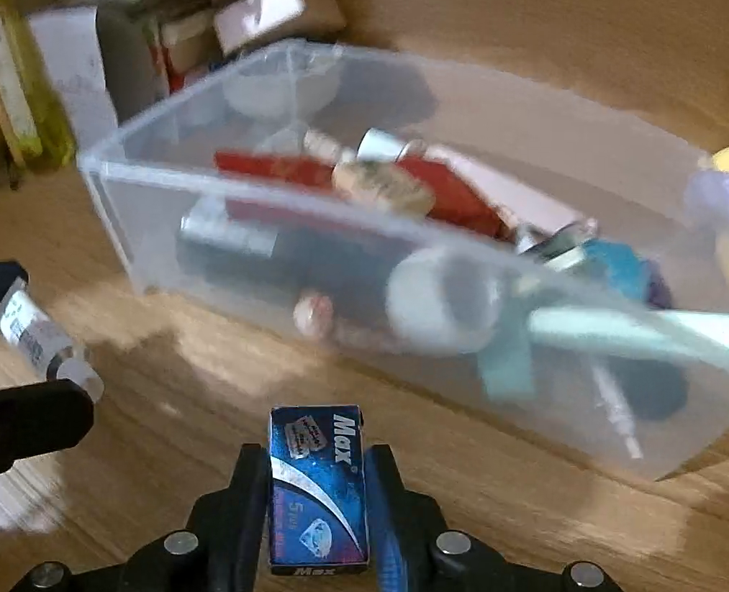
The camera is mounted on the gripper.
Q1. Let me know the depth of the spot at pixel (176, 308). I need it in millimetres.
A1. approximately 195 mm

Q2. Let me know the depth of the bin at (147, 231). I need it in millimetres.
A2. approximately 166 mm

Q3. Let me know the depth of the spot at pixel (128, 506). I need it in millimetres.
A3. approximately 127 mm

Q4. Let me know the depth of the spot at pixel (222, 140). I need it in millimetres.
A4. approximately 219 mm

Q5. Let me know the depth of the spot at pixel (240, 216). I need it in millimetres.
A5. approximately 136 mm

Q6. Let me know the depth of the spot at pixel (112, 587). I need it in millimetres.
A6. approximately 59 mm

